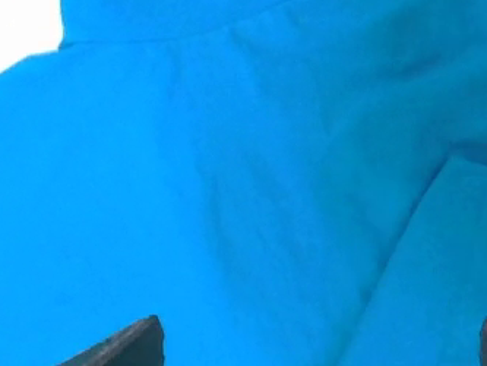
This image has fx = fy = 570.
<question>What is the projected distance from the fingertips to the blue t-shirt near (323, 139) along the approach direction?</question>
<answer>About 10 centimeters</answer>
